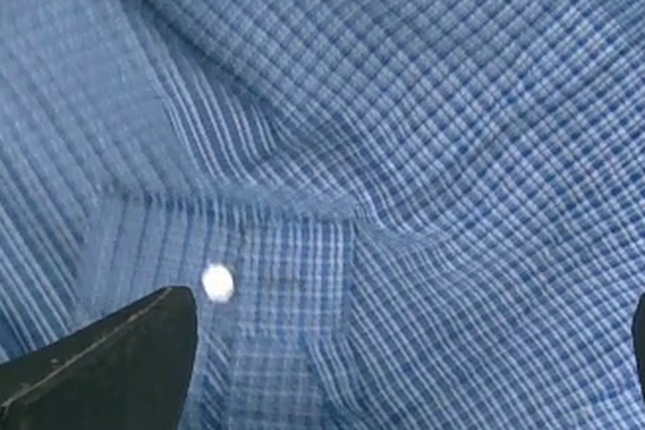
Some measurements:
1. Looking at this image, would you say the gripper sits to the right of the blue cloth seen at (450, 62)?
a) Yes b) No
b
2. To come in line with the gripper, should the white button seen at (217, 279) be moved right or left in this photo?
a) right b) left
a
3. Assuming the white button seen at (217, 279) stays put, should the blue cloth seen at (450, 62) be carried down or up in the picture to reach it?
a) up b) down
b
